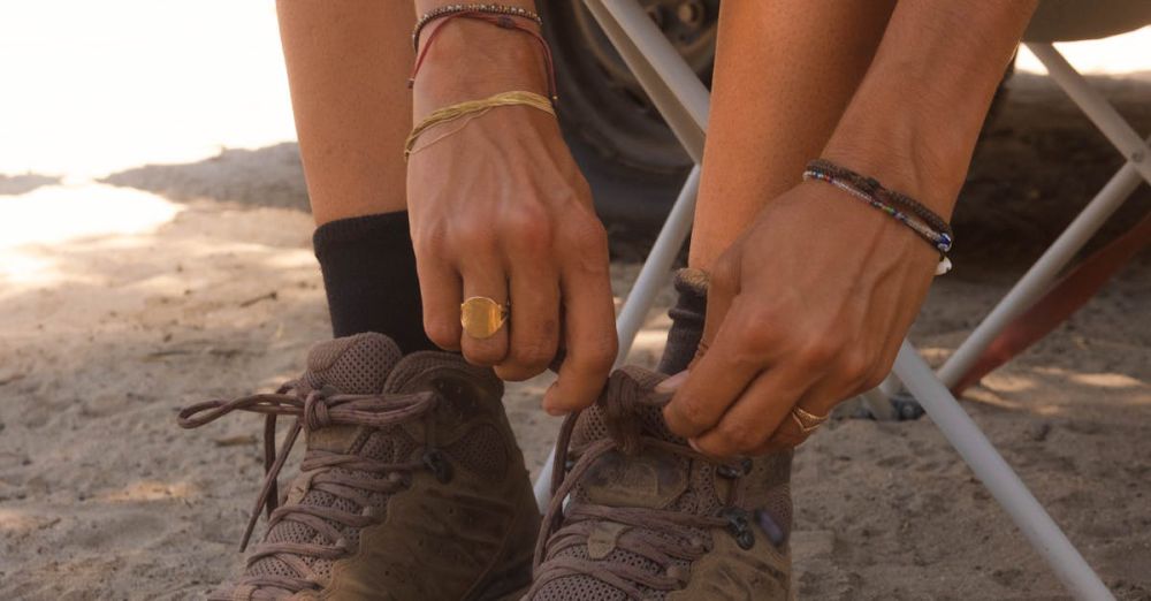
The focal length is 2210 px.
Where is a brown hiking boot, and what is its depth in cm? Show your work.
Location: (657, 512)
Endpoints: (554, 482), (789, 554)
Apparent size = sqrt((789 - 554)^2 + (554 - 482)^2) = 246 px
Actual size: about 10.0 cm
Depth = focal length * actual size / apparent size = 2210 * 10.0 / 246 = 89.8 cm
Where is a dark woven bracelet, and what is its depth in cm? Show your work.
Location: (882, 194)
Endpoints: (814, 160), (953, 235)
Apparent size = sqrt((953 - 814)^2 + (235 - 160)^2) = 158 px
Actual size: about 5.5 cm
Depth = focal length * actual size / apparent size = 2210 * 5.5 / 158 = 76.9 cm
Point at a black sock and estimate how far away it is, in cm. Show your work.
Location: (372, 278)
Endpoints: (345, 219), (405, 352)
Apparent size = sqrt((405 - 345)^2 + (352 - 219)^2) = 146 px
Actual size: about 6.5 cm
Depth = focal length * actual size / apparent size = 2210 * 6.5 / 146 = 98.4 cm
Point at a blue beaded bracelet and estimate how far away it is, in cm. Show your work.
Location: (892, 212)
Endpoints: (808, 165), (950, 250)
Apparent size = sqrt((950 - 808)^2 + (250 - 165)^2) = 165 px
Actual size: about 5.8 cm
Depth = focal length * actual size / apparent size = 2210 * 5.8 / 165 = 77.7 cm
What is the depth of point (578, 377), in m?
0.817
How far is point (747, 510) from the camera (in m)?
0.910
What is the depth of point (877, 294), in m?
0.764
